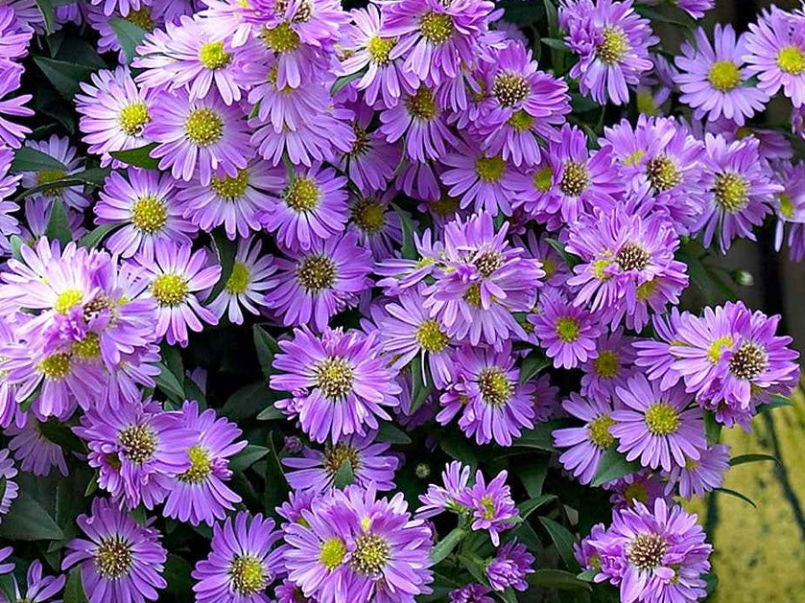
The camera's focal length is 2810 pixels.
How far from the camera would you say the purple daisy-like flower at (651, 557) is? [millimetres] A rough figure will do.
759 mm

